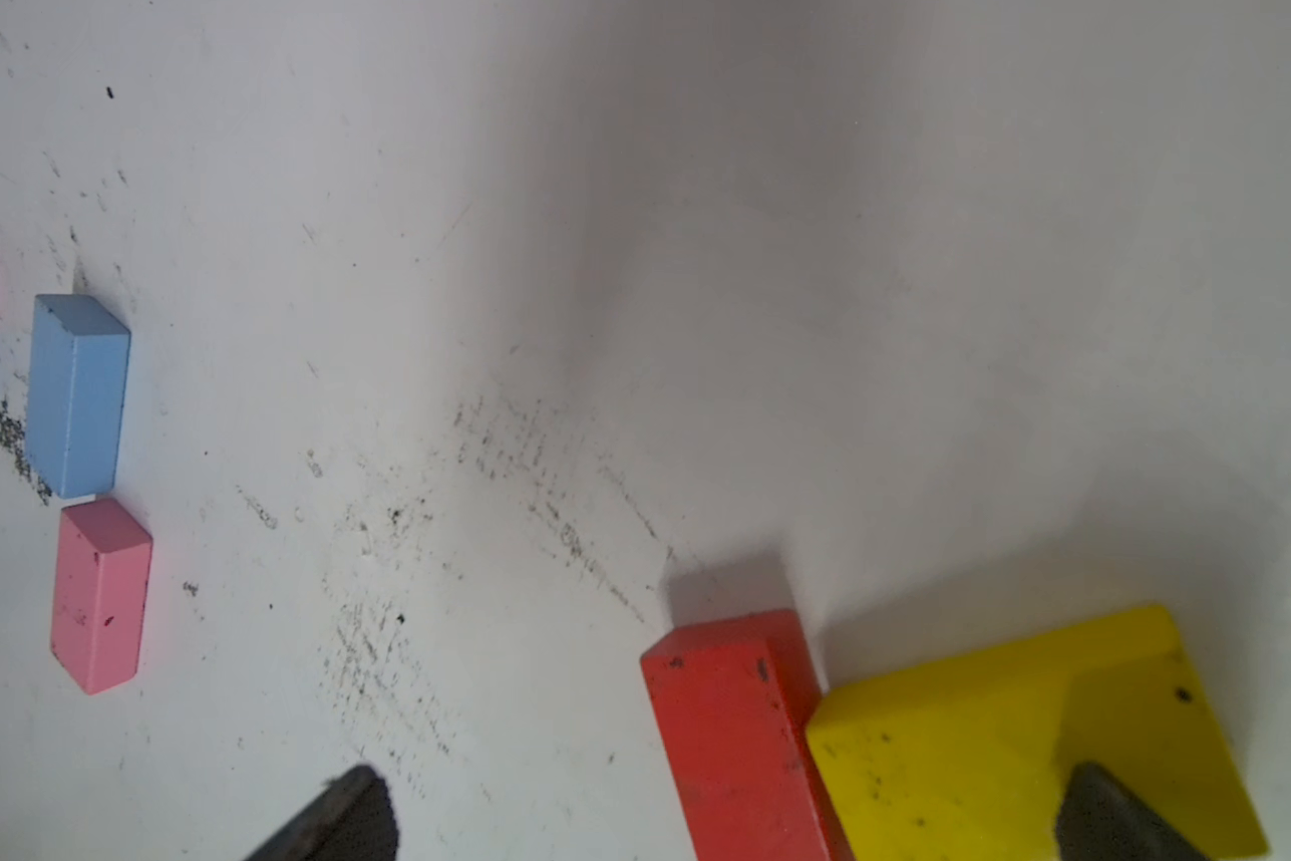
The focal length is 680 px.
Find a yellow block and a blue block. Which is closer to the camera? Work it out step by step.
Yellow block: pixel (947, 746), depth ≈ 10.8 cm
Blue block: pixel (78, 361), depth ≈ 21.8 cm
Compare the depths: 10.8 < 21.8
Closer: yellow block
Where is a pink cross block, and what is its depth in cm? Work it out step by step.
Pixel: (104, 550)
Opposite edges: (92, 694), (109, 498)
Span in pixels = √((109 − 92)² + (694 − 498)²) = 197 px
Actual span ≈ 6.7 cm
Distance = focal length × actual span ÷ span in pixels = 680 × 6.7 ÷ 197 = 23.1 cm
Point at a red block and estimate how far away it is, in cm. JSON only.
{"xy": [726, 675], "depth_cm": 12.5}
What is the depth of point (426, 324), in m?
0.168
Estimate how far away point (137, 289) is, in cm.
22.2
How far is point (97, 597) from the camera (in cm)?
23.2
